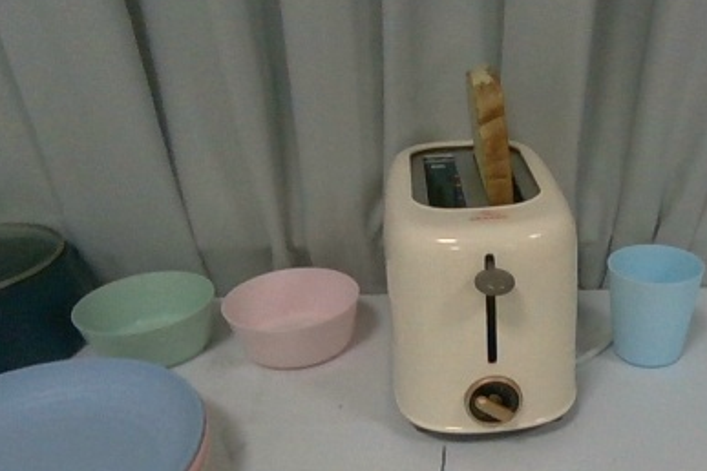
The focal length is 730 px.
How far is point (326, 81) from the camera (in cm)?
58.7
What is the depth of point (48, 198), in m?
0.66
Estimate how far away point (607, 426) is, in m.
0.53
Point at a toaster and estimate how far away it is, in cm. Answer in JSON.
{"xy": [483, 276], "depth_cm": 43.7}
